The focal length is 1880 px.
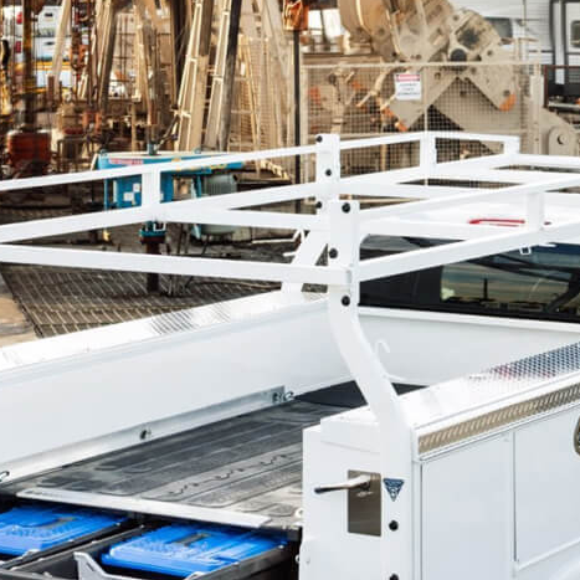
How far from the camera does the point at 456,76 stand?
23.7 m

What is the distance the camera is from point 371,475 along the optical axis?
4573mm

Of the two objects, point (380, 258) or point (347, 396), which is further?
point (347, 396)

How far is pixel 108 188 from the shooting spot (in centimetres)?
1752

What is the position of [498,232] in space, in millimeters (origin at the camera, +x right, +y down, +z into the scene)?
(575, -157, 5178)

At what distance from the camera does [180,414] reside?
251 inches

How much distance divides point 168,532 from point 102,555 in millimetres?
249

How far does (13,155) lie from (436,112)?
5.57 meters

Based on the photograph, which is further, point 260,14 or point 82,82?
point 82,82

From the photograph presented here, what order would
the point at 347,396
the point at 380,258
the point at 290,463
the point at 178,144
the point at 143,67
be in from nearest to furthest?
the point at 380,258 < the point at 290,463 < the point at 347,396 < the point at 178,144 < the point at 143,67

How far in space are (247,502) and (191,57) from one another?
17.4m

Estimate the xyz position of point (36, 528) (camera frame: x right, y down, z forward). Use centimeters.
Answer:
(-71, 67, 529)

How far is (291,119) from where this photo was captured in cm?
2225

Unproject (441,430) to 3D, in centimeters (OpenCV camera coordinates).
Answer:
(37, 35, 463)

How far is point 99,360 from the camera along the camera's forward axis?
19.7 ft

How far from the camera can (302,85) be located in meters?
19.6

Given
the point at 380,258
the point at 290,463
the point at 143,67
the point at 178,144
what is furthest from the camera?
the point at 143,67

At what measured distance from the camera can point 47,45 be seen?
50.5 meters

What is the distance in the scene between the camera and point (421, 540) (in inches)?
180

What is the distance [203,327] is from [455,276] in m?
1.18

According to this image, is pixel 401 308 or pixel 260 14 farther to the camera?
pixel 260 14

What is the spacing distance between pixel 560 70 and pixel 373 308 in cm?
3069

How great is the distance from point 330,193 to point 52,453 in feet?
4.48
